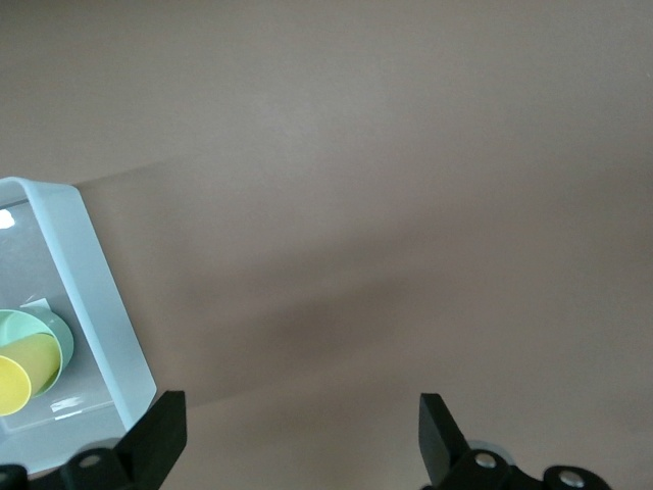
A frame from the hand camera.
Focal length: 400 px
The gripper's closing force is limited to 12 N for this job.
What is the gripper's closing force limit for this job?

12 N

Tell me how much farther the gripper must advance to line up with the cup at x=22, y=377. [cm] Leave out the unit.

27.0

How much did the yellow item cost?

The photo doesn't show what it cost, so I can't tell.

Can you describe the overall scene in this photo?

A pale blue plastic bin holding a yellow cup and a light green cup sits at the left edge, on a plain greyish-beige surface. Two black gripper fingers reach in from the bottom, and the rest of the surface is empty apart from soft shadows and reflections.

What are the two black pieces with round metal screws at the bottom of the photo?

The gripper's fingers

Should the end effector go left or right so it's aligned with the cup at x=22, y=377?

left

